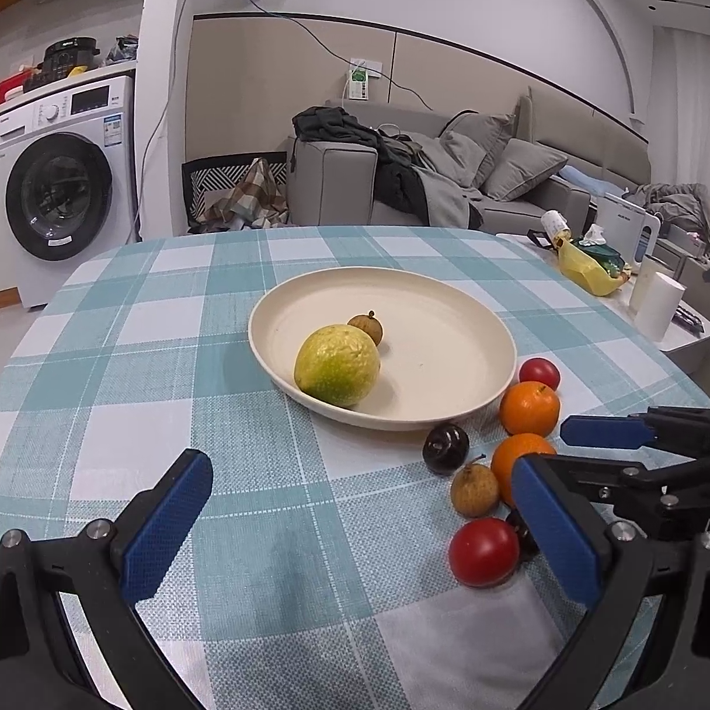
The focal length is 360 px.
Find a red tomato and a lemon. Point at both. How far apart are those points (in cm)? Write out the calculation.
Red tomato: at (486, 547), depth ≈ 12.4 cm
Lemon: at (336, 368), depth ≈ 19.1 cm
Offset across the image ≈ 9.6 cm
Depth offset = 19.1 - 12.4 = 6.7 cm
Straight-line distance = √(offset across the image² + depth offset²) = √(9.6² + 6.7²) = 11.7 cm
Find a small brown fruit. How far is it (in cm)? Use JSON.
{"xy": [476, 492], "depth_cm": 15.6}
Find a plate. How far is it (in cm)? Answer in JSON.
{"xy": [446, 350], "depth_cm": 28.1}
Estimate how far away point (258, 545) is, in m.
0.144
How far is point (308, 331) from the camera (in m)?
0.282
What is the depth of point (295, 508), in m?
0.164
